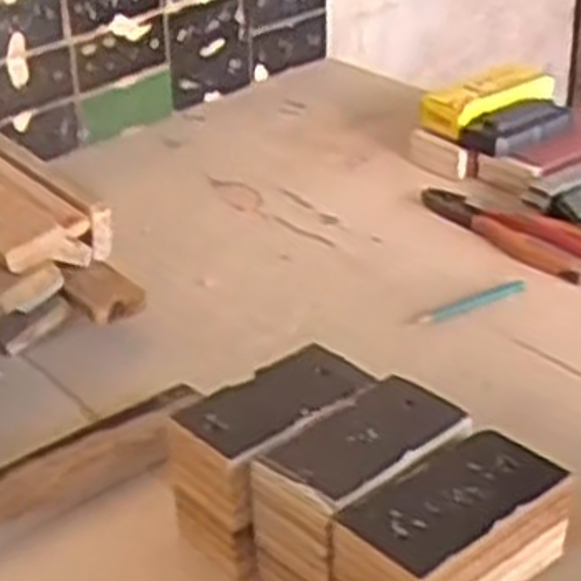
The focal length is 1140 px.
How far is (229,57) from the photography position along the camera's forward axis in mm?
1246

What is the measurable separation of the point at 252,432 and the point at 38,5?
59.0 centimetres

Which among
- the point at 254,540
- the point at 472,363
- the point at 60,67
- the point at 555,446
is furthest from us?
the point at 60,67

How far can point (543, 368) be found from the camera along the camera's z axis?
83.9 centimetres

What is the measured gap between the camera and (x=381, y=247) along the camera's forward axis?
0.99m

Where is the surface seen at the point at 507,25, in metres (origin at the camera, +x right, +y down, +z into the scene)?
(0.294, -0.359, 1.616)

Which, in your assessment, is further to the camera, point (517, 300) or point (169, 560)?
point (517, 300)

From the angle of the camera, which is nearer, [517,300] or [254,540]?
[254,540]

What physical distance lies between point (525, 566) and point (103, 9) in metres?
0.72

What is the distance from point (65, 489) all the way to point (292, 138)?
0.55m

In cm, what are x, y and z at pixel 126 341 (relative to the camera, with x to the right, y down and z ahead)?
(-12.6, 3.9, 87.1)

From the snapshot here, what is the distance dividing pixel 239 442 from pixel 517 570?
0.17 m

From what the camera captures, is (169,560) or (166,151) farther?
(166,151)

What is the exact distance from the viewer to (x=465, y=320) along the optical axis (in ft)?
2.95

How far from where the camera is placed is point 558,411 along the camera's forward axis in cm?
78.9

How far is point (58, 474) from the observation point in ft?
2.37

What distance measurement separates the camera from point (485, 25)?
1597mm

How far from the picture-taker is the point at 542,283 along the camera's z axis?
0.92 m

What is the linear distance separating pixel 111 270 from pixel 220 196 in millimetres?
204

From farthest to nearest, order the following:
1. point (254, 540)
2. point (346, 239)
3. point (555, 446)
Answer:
point (346, 239), point (555, 446), point (254, 540)

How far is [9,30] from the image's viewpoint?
3.471ft

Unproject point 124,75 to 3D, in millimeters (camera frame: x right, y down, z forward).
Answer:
(-168, -218, 1163)

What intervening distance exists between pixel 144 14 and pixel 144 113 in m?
0.10
